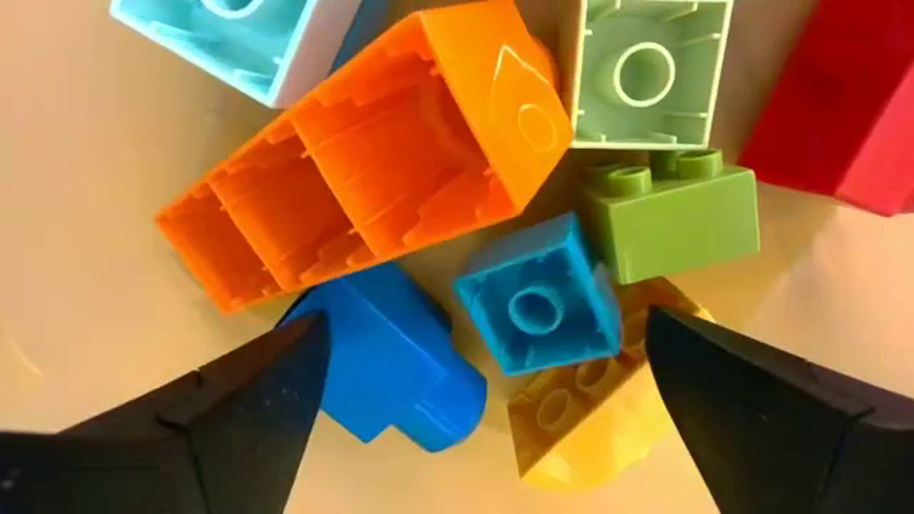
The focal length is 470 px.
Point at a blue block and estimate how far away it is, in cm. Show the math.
Position in the image: (534, 291)
Endpoints: (478, 325), (608, 278)
Size in the image = √((608 - 478)² + (325 - 278)²) = 138 px
Real size ≈ 3.4 cm
Distance = focal length · real size / size in the image = 470 · 3.4 / 138 = 11.6 cm
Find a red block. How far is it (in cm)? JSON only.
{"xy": [830, 147], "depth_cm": 10.1}
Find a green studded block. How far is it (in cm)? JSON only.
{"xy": [671, 212], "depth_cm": 10.3}
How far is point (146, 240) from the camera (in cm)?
14.1
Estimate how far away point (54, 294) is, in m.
0.15
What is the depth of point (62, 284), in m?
0.15
